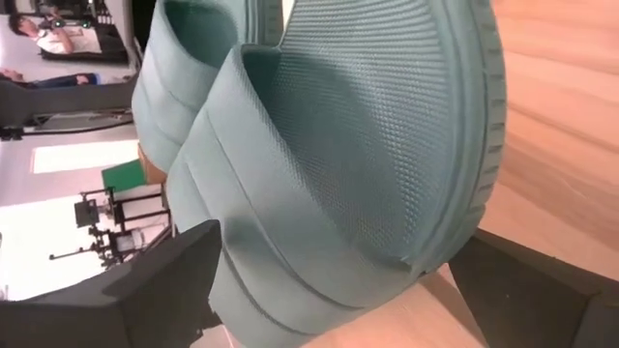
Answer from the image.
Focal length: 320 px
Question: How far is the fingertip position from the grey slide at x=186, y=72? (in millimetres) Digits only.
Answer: 106

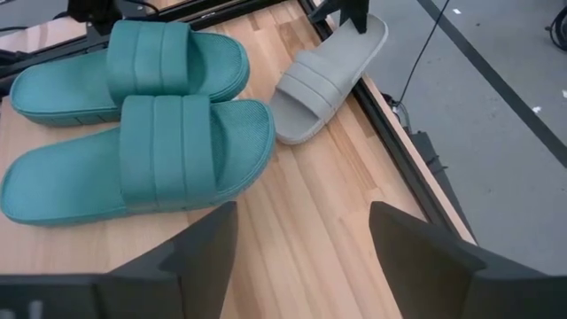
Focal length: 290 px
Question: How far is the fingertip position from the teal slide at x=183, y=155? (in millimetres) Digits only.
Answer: 155

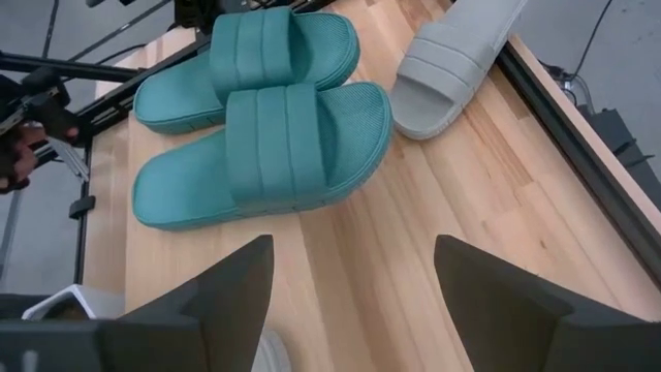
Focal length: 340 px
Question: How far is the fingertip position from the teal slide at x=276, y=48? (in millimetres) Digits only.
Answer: 237

